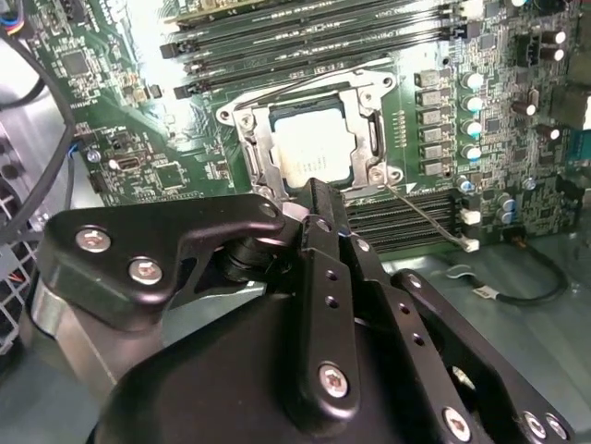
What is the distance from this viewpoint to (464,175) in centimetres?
23.0

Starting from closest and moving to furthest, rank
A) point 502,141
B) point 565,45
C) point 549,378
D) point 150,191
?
point 549,378 → point 565,45 → point 502,141 → point 150,191

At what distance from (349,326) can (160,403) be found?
0.040 meters

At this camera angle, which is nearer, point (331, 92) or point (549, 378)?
point (549, 378)

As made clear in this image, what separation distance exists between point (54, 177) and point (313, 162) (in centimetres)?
14.3

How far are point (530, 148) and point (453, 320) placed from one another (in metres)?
0.167

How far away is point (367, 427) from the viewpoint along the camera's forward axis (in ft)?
0.215

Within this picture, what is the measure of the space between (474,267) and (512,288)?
0.028m

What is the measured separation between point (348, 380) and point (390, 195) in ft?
0.615

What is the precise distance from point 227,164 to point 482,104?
15.5cm

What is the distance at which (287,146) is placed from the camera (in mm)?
216

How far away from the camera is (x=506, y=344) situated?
186 millimetres

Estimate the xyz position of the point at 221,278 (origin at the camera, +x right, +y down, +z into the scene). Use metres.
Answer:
(-0.021, 0.017, 0.107)

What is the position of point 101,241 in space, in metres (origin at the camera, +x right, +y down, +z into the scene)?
(-0.037, 0.004, 0.070)

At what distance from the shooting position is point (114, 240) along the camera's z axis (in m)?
0.072

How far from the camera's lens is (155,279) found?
0.069 meters

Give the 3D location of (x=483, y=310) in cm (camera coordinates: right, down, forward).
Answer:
(10.9, 5.2, 21.0)

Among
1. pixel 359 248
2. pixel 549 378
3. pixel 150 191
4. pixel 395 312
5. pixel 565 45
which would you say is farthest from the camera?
pixel 150 191

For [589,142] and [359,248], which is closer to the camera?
[359,248]

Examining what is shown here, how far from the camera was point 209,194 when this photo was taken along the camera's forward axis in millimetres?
241

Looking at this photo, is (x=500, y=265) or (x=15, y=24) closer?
(x=15, y=24)

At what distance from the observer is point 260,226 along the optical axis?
10.5 centimetres

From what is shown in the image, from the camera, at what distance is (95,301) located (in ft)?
0.213
